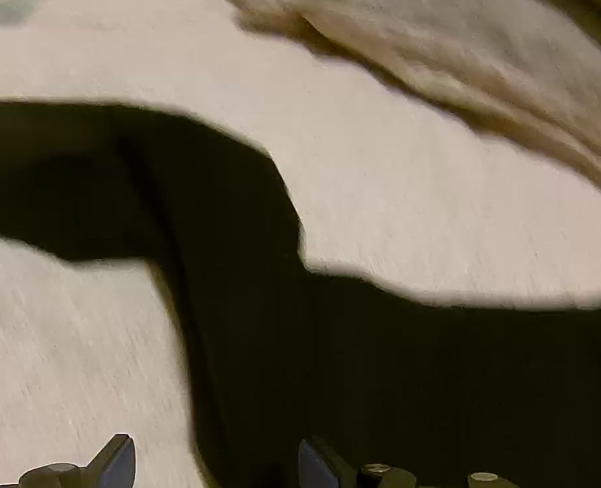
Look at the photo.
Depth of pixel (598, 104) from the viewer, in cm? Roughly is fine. 40 cm
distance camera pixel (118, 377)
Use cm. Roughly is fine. 19 cm
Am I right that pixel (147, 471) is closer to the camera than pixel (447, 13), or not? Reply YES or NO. YES
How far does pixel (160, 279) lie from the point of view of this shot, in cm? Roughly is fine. 22 cm
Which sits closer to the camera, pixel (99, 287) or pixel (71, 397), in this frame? pixel (71, 397)
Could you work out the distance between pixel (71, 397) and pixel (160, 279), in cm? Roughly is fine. 7 cm
